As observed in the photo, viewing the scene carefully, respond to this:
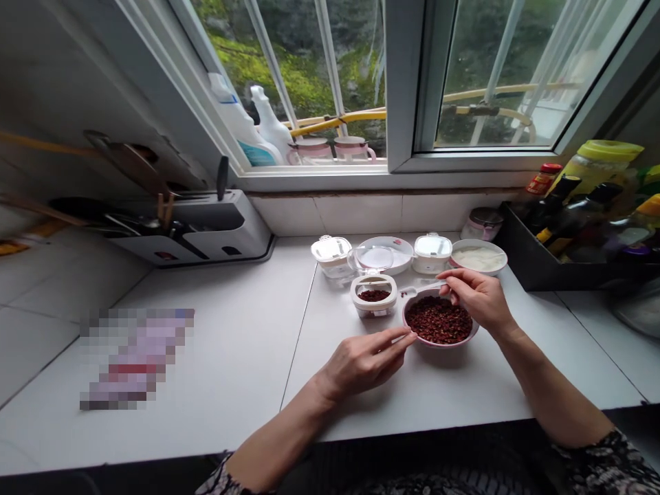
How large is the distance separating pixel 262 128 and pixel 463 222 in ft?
1.880

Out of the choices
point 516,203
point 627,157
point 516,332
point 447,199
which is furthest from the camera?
point 447,199

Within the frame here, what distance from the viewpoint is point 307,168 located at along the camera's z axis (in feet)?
1.746

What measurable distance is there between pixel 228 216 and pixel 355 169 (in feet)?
0.939

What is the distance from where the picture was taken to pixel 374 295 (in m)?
0.399

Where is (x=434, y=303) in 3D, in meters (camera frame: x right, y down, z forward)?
(0.182, 0.135, 0.352)

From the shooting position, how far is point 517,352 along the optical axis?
200mm

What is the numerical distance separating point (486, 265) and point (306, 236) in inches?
18.23

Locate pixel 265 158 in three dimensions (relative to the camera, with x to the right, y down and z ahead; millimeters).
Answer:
(-138, -273, 570)

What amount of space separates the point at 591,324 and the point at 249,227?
2.296 ft

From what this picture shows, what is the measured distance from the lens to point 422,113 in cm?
37.3

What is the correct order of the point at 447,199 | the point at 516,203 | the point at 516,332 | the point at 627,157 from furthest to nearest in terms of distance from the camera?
1. the point at 447,199
2. the point at 516,203
3. the point at 627,157
4. the point at 516,332

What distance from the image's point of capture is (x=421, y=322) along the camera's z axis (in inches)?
12.99

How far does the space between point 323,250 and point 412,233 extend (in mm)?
271

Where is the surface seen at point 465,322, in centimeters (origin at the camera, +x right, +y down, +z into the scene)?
(21.3, 16.3, 30.2)

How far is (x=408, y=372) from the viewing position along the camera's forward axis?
11.84 inches

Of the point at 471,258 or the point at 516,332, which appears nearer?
the point at 516,332

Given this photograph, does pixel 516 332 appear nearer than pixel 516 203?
Yes

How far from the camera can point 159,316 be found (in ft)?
1.485

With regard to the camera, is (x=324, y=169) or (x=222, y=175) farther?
(x=324, y=169)

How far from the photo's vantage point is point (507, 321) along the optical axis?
20.8 cm

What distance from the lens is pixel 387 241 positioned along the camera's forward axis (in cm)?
48.0

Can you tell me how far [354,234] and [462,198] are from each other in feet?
1.030
